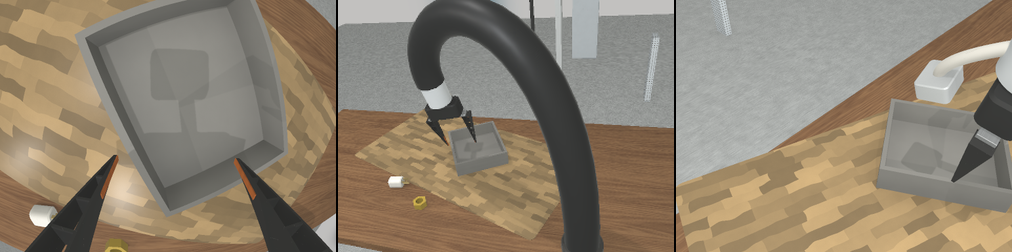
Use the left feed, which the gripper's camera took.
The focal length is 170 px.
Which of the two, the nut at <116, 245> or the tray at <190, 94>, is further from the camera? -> The nut is further away.
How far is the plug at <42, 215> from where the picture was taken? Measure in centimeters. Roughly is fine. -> About 16 centimeters.
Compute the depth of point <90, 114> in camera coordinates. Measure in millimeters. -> Estimated at 158 millimeters.
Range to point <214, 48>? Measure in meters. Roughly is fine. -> 0.16 meters.
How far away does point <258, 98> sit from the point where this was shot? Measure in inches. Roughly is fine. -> I'd estimate 7 inches.
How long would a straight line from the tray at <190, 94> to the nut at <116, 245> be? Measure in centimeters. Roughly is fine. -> About 24 centimeters apart.
